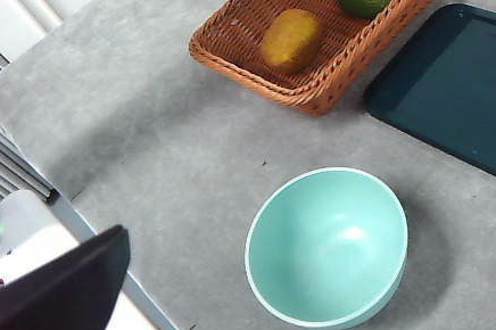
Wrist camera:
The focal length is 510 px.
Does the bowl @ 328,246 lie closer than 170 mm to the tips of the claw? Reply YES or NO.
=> NO
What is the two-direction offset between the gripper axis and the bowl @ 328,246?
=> right by 8 mm; down by 174 mm
